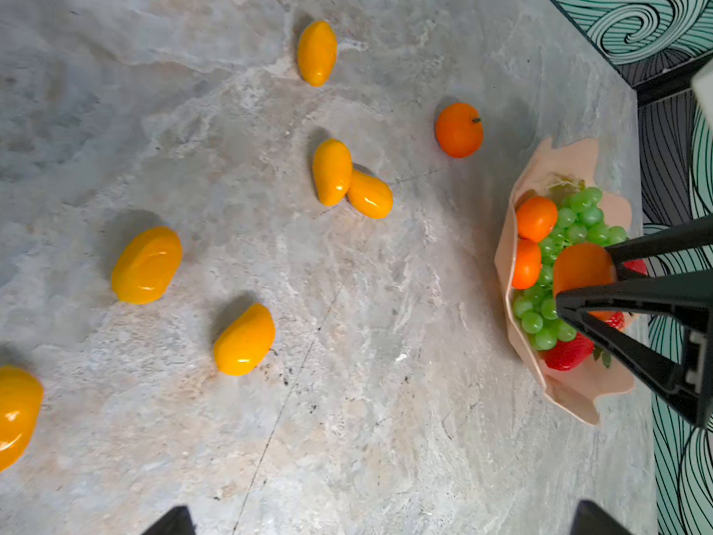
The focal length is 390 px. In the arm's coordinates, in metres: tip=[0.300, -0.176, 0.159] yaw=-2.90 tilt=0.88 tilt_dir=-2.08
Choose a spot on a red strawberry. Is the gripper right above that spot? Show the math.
Red strawberry: at (566, 355)
Spot straight below the gripper: (206, 425)
Gap right in the picture ≈ 0.302 m
Gap up in the picture ≈ 0.032 m
Picture right, in the arm's axes = (cos(yaw), sin(yaw)) = (cos(-2.90), sin(-2.90)) = (-0.971, -0.239)
Picture up, in the arm's axes = (-sin(yaw), cos(yaw)) = (0.239, -0.971)
Move = gap right · picture right + gap up · picture up = 0.302 · (-0.971, -0.239) + 0.032 · (0.239, -0.971) = (-0.286, -0.103) m
Target = tip + move = (0.300, -0.176) + (-0.286, -0.103) = (0.014, -0.279) m
Distance to move = √((-0.286)² + (-0.103)²) = 0.304 m
Lined up (within 0.02 m)? 0.304 ≥ 0.02, so no
